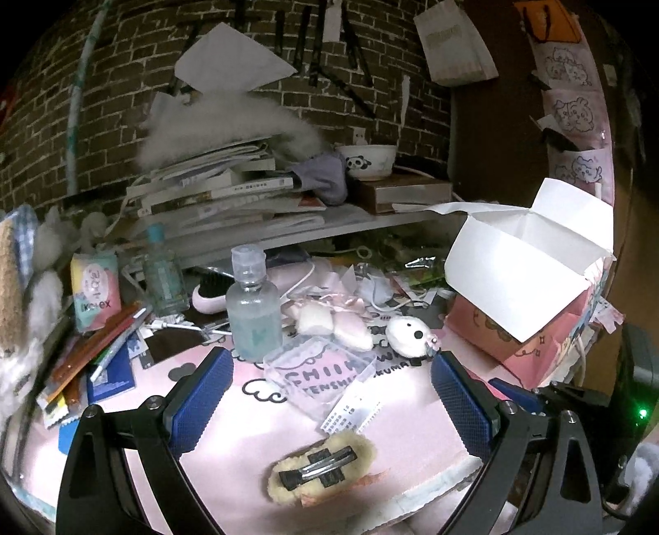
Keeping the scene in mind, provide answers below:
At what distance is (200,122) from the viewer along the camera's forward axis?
1.124 ft

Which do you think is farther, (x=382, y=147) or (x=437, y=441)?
(x=382, y=147)

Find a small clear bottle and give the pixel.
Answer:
(253,304)

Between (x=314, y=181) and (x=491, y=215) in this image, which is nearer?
(x=491, y=215)

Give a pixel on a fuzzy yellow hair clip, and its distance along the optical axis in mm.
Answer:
(321, 469), 114 mm

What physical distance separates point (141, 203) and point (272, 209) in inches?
8.96

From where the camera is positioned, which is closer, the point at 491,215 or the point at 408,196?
the point at 491,215

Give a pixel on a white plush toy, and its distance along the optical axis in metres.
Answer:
(410,337), 0.221 metres

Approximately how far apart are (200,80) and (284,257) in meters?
0.530

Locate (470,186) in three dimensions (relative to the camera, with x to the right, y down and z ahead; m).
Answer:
(0.450, -0.302, 0.681)

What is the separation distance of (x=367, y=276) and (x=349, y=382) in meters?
0.192

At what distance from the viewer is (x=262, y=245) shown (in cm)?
32.0

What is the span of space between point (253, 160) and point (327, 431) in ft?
1.269

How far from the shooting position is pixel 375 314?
304mm

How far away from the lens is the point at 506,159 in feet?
1.687

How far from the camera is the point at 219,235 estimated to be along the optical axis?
0.999ft

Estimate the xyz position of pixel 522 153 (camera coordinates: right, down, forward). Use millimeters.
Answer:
(507, -335, 456)

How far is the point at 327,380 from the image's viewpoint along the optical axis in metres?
0.208

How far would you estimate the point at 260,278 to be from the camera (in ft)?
0.648

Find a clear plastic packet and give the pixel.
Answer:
[321, 370]

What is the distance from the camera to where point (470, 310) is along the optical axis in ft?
0.842
